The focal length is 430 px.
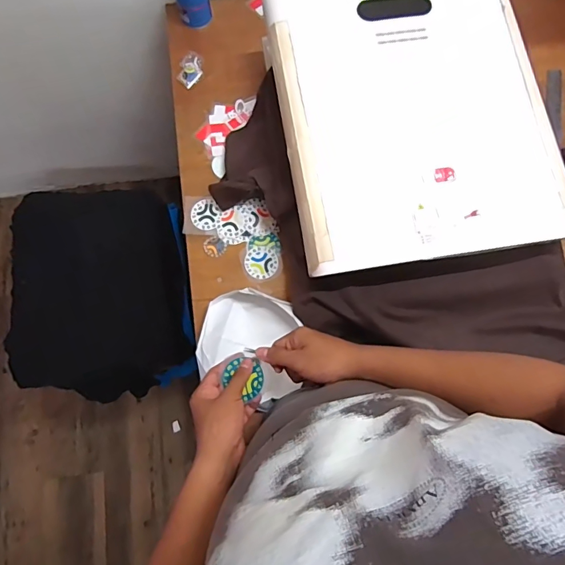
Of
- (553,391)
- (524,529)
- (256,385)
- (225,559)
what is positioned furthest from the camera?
(256,385)

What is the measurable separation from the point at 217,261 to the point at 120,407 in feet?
3.004

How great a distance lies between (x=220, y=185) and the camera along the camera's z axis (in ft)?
2.460

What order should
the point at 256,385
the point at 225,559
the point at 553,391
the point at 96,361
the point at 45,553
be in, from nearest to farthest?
1. the point at 225,559
2. the point at 553,391
3. the point at 256,385
4. the point at 96,361
5. the point at 45,553

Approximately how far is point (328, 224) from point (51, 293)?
26.46 inches

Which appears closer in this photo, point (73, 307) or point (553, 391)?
point (553, 391)

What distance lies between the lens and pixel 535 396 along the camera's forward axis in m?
0.412

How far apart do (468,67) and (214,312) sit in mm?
565

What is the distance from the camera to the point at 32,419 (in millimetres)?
1442

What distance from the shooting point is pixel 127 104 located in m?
1.588

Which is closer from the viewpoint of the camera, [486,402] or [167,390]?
[486,402]

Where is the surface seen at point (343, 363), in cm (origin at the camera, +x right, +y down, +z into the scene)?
(7.7, 9.9, 53.4)

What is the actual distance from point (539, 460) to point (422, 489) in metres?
0.071

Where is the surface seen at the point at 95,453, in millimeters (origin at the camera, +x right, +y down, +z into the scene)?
(-603, 552, 1420)

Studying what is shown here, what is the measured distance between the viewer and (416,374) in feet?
1.599

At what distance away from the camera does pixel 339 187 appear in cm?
62.7

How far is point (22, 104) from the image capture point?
149.0 centimetres

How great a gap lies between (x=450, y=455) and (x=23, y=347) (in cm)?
92.5

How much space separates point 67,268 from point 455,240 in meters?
0.813

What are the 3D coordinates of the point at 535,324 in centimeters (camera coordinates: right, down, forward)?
(43.4, 7.1, 73.2)

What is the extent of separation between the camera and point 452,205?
24.46 inches

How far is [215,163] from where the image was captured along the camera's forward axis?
2.663ft
